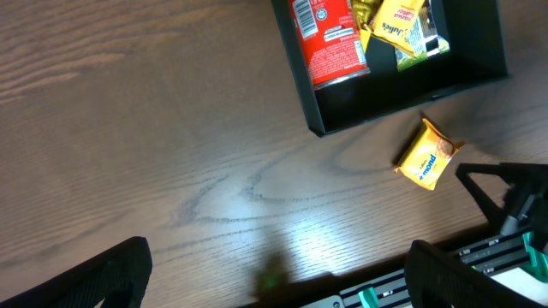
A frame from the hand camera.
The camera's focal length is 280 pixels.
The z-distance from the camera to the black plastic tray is 0.295 m.
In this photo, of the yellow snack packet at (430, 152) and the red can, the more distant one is the yellow snack packet.
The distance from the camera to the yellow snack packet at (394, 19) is 0.285 m.
